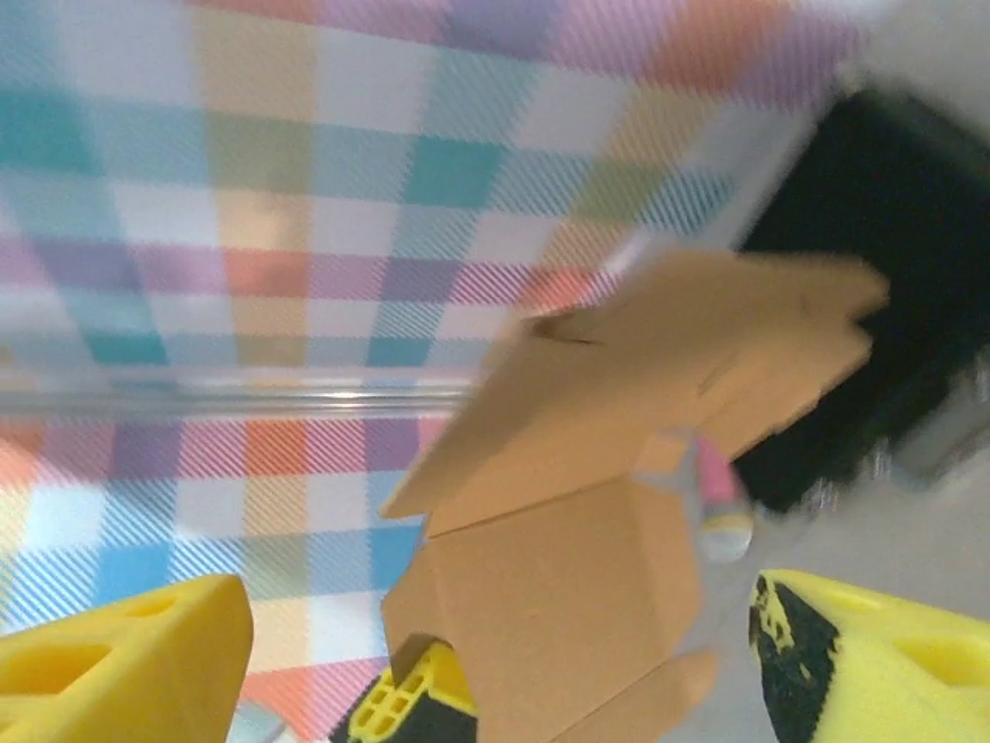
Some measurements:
the cardboard at <554, 573> depth along approach from the jaw tips: 19.7 cm.
the black case at <888, 186> depth along approach from the jaw tips: 34.7 cm.
side shift to align with the black case at <888, 186>: Right 26.3 cm.
gripper-frame up/down to the black case at <888, 186>: Up 0.7 cm.
